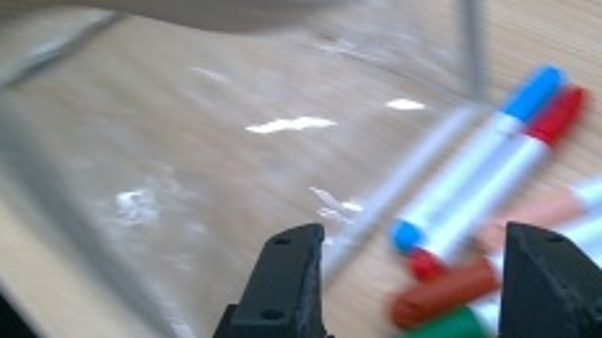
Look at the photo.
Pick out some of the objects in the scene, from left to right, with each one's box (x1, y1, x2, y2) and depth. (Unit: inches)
1. blue marker: [392, 68, 566, 255], 9.6 in
2. red marker: [410, 86, 586, 273], 10.3 in

